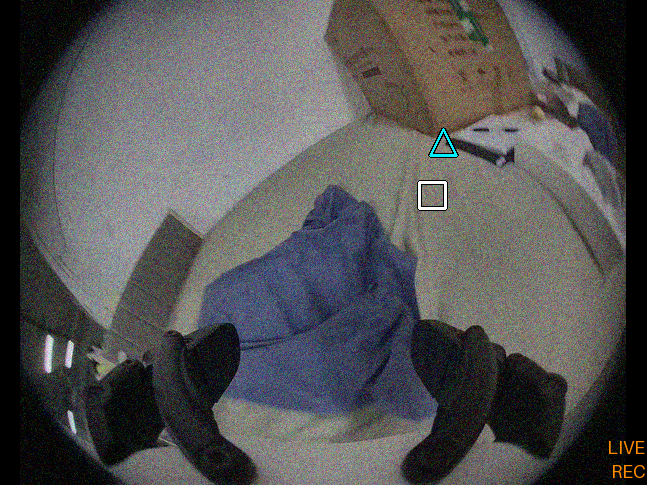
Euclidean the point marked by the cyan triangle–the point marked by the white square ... 205 mm
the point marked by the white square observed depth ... 268 mm
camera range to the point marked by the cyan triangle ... 332 mm
